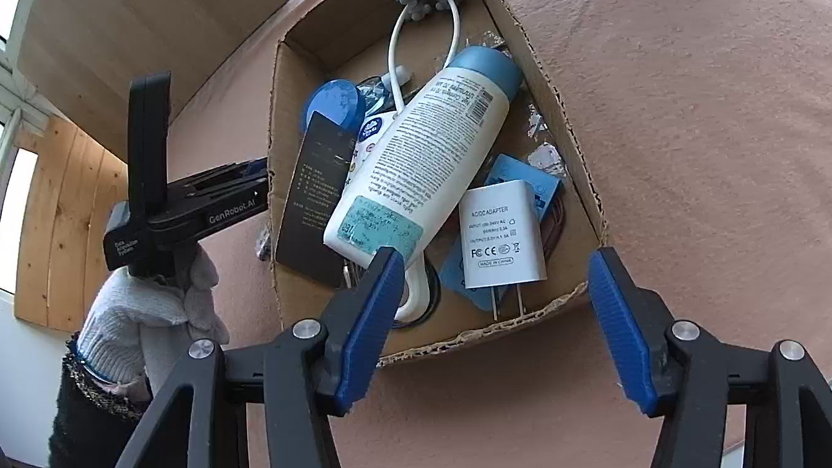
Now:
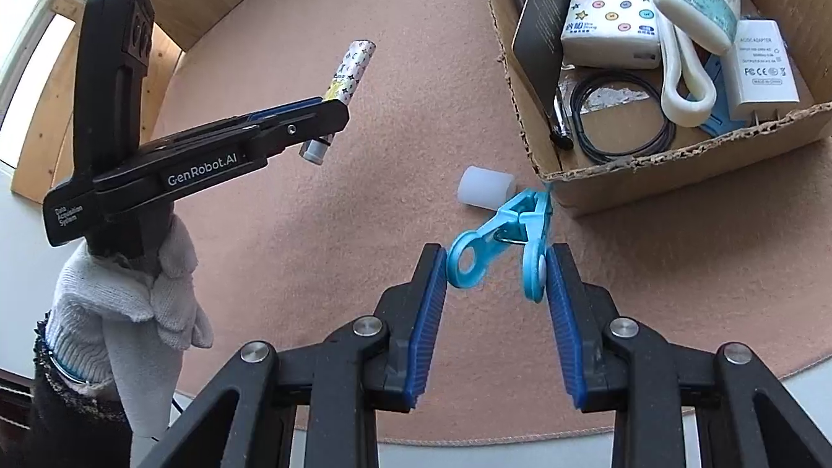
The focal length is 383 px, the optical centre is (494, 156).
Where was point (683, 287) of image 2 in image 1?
[460, 426]
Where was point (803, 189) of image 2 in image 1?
[579, 342]
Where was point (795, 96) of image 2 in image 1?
[527, 275]
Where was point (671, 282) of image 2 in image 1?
[450, 421]
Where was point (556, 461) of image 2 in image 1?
out of view
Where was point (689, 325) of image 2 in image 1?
[469, 455]
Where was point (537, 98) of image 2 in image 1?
[321, 278]
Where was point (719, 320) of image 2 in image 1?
[493, 454]
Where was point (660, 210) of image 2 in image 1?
[435, 362]
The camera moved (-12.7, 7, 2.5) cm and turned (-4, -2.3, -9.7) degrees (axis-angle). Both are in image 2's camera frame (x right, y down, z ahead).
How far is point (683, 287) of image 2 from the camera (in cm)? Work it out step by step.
Match in image 1: (460, 426)
Lens distortion: too large to triangulate
Estimated depth ~ 16.0 cm
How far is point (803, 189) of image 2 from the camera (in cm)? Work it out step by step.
Match in image 1: (579, 342)
Lens distortion: too large to triangulate
Estimated depth ~ 15.1 cm
